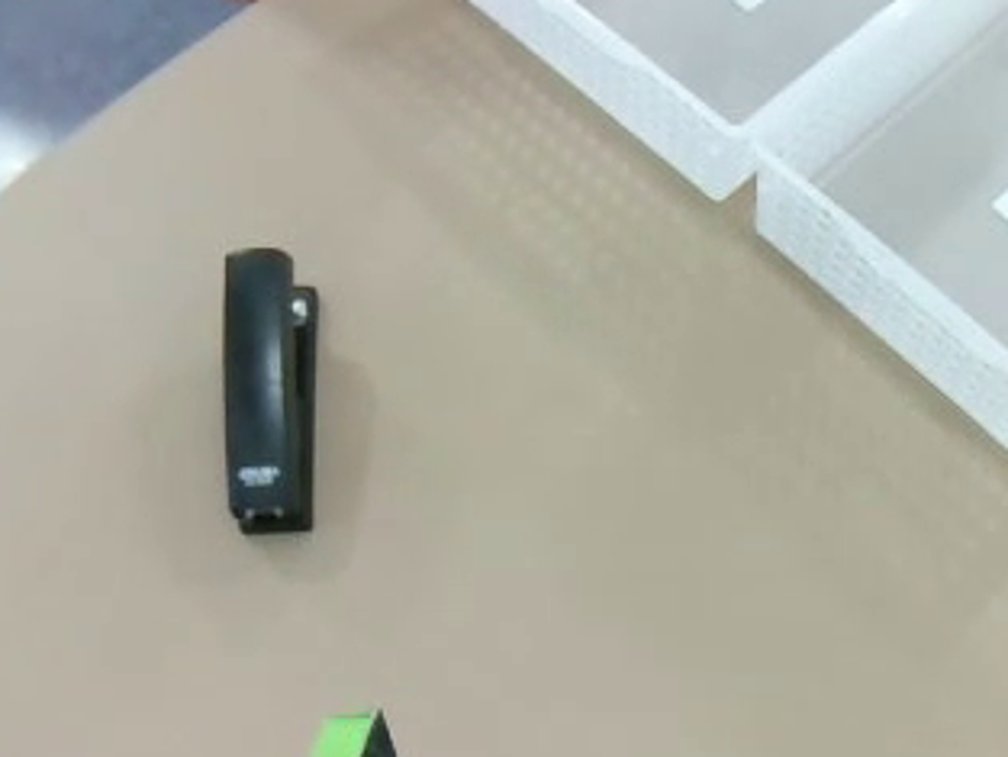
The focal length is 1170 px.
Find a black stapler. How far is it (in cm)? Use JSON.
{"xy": [275, 317], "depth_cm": 47.9}
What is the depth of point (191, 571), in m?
0.48
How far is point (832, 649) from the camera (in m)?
0.49
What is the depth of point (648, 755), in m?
0.47
